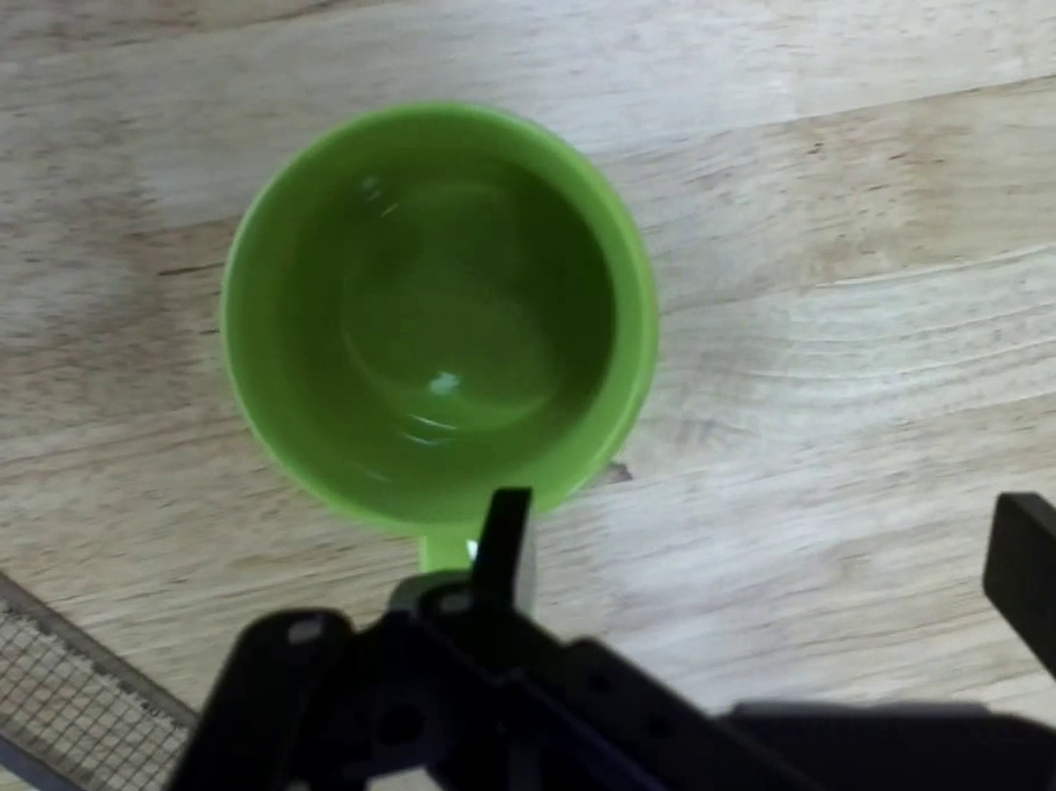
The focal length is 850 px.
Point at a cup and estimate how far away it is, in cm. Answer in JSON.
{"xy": [441, 323], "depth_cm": 25.3}
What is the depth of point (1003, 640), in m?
0.30
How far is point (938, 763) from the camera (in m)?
0.09
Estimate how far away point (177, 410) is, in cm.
25.5
